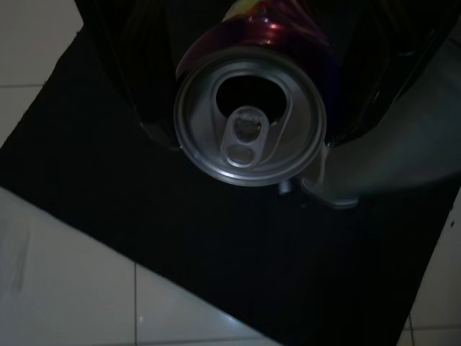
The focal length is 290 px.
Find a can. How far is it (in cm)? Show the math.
Location: (258, 77)
Edge pixels: (178, 92), (336, 92)
Size in the image = 336 − 178 = 158 px
Real size ≈ 4.7 cm
Depth = focal length × real size ÷ size in the image = 290 × 4.7 ÷ 158 = 8.6 cm
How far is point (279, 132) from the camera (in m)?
0.09
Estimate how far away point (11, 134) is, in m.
0.67
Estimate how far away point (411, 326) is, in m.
0.63
